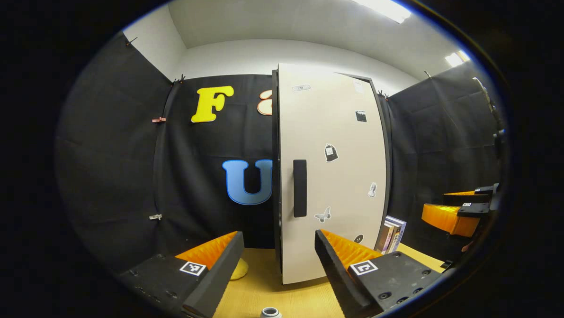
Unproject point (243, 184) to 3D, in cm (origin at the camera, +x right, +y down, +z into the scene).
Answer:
(-21.7, 16.6, 82.7)

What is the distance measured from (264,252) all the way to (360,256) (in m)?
0.87

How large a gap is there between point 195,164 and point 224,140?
0.24 metres

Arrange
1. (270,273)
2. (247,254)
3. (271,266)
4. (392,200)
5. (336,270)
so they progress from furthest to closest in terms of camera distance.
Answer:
(392,200)
(247,254)
(271,266)
(270,273)
(336,270)

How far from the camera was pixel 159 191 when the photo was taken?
0.69 metres

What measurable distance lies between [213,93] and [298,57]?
0.75 metres

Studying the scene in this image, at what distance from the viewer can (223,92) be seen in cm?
86.4

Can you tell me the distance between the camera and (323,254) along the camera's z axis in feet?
0.36

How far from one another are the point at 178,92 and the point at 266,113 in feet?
2.27

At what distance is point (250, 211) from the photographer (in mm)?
818

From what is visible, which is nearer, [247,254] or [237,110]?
[247,254]

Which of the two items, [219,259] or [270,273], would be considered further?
[270,273]

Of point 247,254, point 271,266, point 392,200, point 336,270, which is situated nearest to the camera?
point 336,270

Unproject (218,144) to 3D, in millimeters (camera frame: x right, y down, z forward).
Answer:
(-372, -94, 831)

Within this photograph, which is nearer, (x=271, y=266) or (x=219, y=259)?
(x=219, y=259)

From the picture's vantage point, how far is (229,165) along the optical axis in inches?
32.59

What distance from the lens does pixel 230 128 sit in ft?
2.79

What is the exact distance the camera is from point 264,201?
2.724 ft

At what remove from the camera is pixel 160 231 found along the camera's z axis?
2.037 ft

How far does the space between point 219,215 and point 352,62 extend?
170.9 centimetres

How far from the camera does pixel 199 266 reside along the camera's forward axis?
65 millimetres

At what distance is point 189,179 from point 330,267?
90.5 centimetres

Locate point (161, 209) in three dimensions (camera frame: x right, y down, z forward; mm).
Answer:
(-749, 353, 677)
